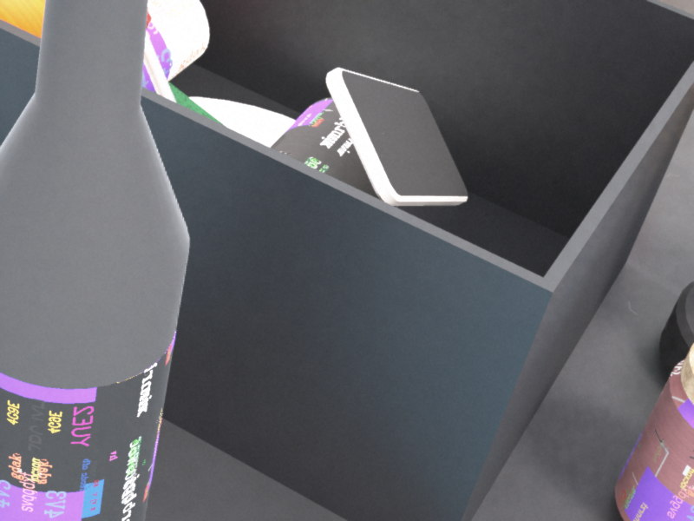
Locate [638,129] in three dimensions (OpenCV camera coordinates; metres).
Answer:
(0.174, -0.078, 0.745)

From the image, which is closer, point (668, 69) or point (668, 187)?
point (668, 69)

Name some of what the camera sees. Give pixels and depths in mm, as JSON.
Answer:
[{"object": "phone", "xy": [396, 141], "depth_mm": 626}]

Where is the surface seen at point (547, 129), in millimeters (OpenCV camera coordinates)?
(125, -81, 773)

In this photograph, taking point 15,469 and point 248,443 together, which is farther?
point 248,443

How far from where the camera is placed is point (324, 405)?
556 millimetres

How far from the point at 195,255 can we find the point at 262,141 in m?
0.260

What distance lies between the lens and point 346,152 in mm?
646

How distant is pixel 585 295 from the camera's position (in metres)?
0.623

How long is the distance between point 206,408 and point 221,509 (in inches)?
1.92

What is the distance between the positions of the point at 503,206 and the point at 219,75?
221mm

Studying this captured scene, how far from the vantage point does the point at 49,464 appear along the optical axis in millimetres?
430

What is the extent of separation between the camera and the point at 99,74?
362 millimetres

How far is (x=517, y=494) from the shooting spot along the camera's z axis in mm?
622

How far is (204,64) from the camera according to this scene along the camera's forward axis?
34.36 inches

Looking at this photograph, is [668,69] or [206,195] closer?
[206,195]

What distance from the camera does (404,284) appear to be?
0.502 m

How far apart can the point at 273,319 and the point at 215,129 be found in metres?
0.089
